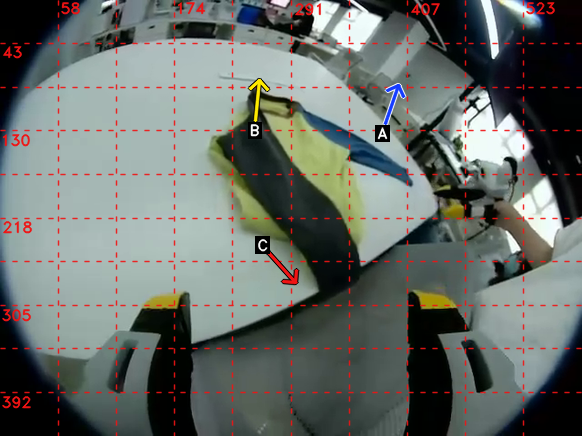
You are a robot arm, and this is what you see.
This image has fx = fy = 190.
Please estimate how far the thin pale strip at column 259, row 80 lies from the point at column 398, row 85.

491.8 centimeters

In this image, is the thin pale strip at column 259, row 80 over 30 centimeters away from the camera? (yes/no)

Yes

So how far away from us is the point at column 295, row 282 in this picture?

23.4 centimeters

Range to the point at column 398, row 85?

356.8 centimeters

